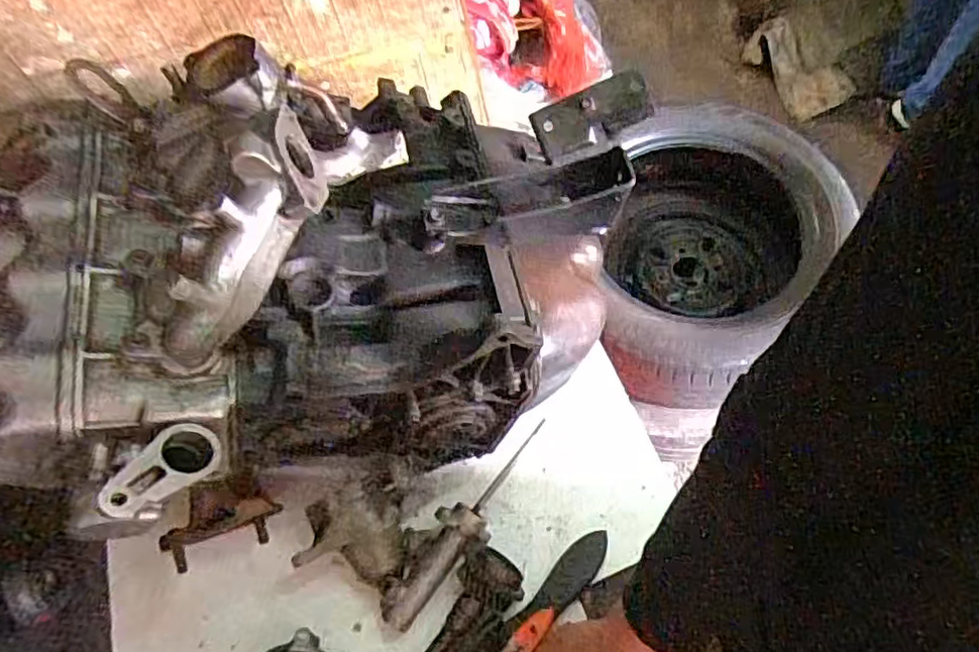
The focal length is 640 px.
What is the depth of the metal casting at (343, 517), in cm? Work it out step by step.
Edges: (380, 462), (380, 590)
Actual span ≈ 12.5 cm
Span in the image = 590 - 462 = 128 px
Depth = focal length × actual span / span in the image = 640 × 12.5 / 128 = 62.5 cm
